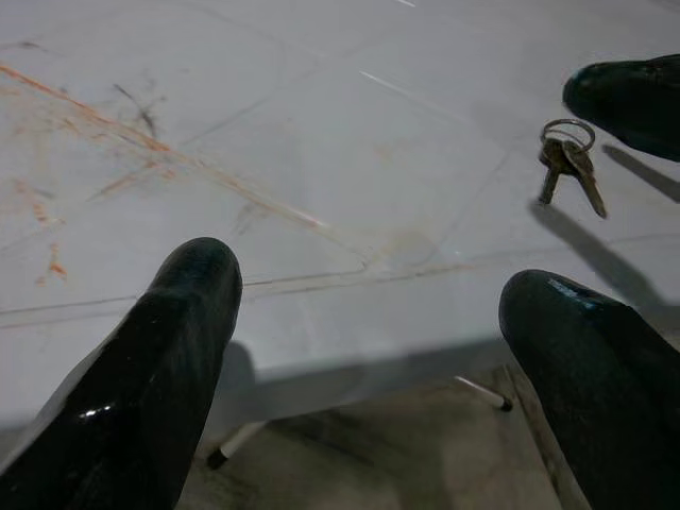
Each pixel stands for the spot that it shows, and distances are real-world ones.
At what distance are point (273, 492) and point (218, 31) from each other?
2.533ft

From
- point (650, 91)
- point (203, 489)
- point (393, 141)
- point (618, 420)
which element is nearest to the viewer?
point (618, 420)

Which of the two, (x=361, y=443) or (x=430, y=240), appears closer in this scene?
(x=430, y=240)

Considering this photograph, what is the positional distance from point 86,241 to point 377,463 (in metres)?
0.793

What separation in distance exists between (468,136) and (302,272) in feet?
0.425

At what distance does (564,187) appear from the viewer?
0.220m

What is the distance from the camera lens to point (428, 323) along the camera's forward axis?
6.37 inches

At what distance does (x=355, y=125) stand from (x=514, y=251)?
0.102 metres

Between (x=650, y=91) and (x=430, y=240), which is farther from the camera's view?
(x=430, y=240)

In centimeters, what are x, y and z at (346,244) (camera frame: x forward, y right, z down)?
(17.8, 0.2, -0.4)

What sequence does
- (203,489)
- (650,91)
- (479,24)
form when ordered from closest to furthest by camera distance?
(650,91) < (479,24) < (203,489)

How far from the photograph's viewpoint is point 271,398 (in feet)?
0.506

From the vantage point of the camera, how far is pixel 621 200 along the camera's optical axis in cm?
22.0

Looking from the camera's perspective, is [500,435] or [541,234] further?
[500,435]

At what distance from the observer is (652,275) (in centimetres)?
19.3

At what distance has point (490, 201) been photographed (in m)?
0.206

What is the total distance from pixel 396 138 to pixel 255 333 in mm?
129

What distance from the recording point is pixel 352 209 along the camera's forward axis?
190mm

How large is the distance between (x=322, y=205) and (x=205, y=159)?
58 mm

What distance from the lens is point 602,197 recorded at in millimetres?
220

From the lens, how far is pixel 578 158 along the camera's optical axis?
0.229 meters

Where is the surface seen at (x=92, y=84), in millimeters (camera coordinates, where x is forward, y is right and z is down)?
(215, -125, -86)

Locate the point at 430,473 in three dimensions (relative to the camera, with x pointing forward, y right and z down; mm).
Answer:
(826, 170, 418)
